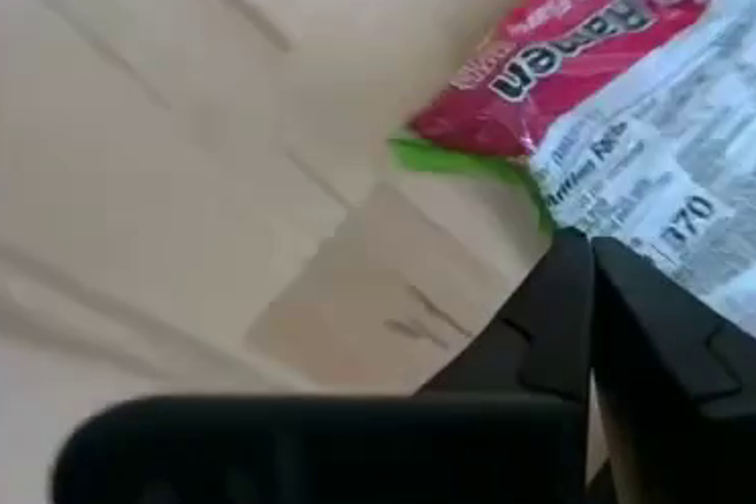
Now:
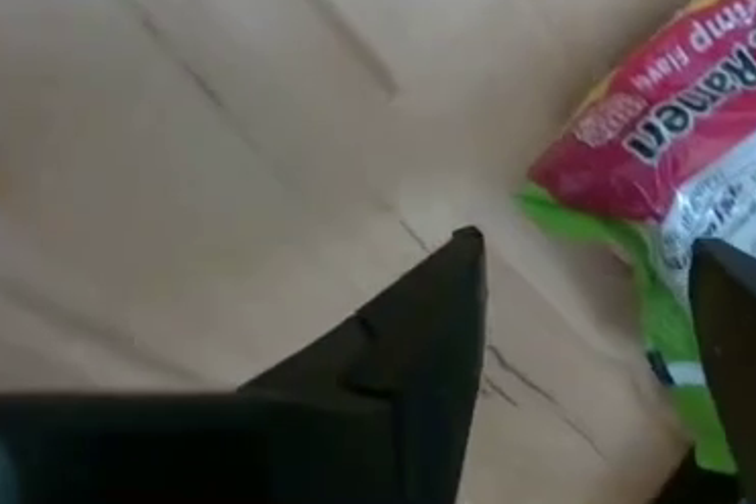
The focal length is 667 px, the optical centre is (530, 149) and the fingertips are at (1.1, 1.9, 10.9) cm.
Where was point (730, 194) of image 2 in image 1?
[612, 133]
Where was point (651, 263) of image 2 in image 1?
[533, 202]
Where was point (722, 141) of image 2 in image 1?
[594, 81]
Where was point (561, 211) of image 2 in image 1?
[436, 152]
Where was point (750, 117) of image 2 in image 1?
[626, 57]
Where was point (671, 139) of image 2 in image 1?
[536, 79]
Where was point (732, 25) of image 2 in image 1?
out of view
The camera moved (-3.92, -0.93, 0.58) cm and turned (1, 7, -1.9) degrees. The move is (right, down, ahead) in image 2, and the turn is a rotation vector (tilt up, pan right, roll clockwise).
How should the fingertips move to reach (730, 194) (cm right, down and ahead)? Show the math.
In image 1: (612, 133)
Lens distortion: small
Corrected for the turn = (612, 133) rotated by (-1, -7, 1.9) degrees = (530, 146)
Shift in x = 530 - 730 = -200 px
Pixels from centre = 530 - 530 = 0 px
Depth = (focal length × move right - pixels from centre × move ahead) / shift = (667 × (-3.92) - 0 × 0.58) / (-200) = (-2614.64 - 0) / (-200) = -2614.64 / (-200) = 13.1 cm
Right of the camera = (x - centre x) × depth / focal length = (730 - 530) × 13.1 / 667 = 3.9 cm
Down from the camera = (y - centre y) × depth / focal length = (194 - 149) × 13.1 / 667 = 0.9 cm
From the fingertips = (right, down, depth) - fingertips = (3.9, 0.9, 13.1) - (1.1, 1.9, 10.9) = (2.8, -1.0, 2.2) cm
Would closing now pinch that exact spot? no
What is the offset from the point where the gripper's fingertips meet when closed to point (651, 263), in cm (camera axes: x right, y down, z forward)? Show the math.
In image 1: (533, 202)
Lens distortion: small
Corrected for the turn = (533, 202) rotated by (-1, -7, 1.9) degrees = (449, 213)
Shift in x = 449 - 651 = -202 px
Pixels from centre = 449 - 530 = -81 px
Depth = (focal length × move right - pixels from centre × move ahead) / shift = (667 × (-3.92) - (-81) × 0.58) / (-202) = (-2614.64 - (-46.98)) / (-202) = -2567.66 / (-202) = 12.7 cm
Right of the camera = (x - centre x) × depth / focal length = (651 - 530) × 12.7 / 667 = 2.3 cm
Down from the camera = (y - centre y) × depth / focal length = (263 - 149) × 12.7 / 667 = 2.2 cm
From the fingertips = (right, down, depth) - fingertips = (2.3, 2.2, 12.7) - (1.1, 1.9, 10.9) = (1.2, 0.3, 1.8) cm
Would closing now pinch that exact spot? no
